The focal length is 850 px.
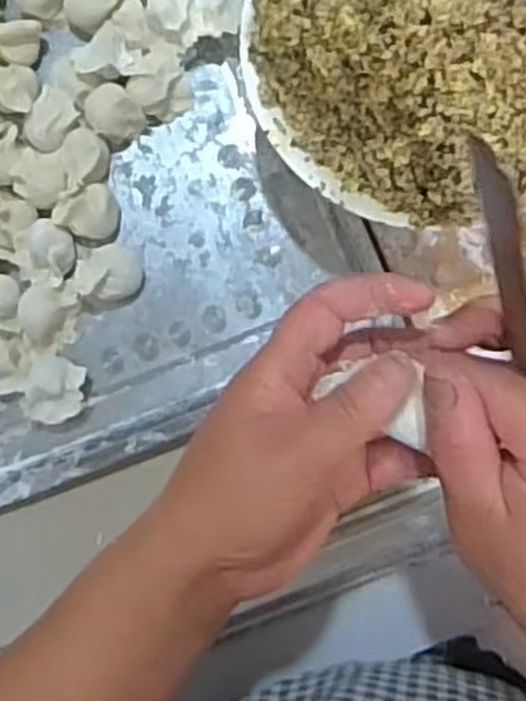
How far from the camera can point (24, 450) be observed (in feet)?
1.91

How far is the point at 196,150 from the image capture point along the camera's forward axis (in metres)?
0.57

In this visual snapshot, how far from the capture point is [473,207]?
0.45 metres

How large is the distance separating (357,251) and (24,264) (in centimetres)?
22.5

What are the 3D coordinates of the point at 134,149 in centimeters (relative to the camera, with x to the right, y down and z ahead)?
(-9.0, -14.1, 57.8)

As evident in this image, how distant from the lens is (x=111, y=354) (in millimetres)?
577

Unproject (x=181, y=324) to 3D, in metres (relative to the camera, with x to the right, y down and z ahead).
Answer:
(-0.055, -0.019, 0.571)

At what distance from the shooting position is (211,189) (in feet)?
1.88

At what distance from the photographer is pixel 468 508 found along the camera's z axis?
31.3 cm

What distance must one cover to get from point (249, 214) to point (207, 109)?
3.19 inches

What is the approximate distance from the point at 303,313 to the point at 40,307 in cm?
27.9

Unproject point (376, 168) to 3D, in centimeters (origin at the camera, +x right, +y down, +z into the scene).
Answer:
(6.5, -10.6, 48.0)

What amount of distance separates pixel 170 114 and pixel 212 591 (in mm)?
356

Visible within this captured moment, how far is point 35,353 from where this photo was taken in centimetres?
57.9

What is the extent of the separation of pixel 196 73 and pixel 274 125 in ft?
0.40

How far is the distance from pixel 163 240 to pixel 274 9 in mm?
187

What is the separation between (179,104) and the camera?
576 millimetres

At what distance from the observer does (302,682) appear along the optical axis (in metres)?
0.47
